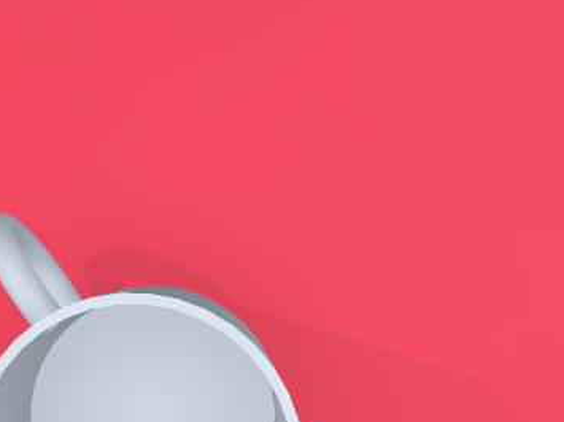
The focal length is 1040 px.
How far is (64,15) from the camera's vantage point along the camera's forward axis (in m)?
0.364

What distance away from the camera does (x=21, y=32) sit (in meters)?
0.363

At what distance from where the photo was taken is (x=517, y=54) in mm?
373

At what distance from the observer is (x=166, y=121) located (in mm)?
364

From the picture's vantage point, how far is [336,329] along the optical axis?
1.196ft

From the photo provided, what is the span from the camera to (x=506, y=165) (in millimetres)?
371
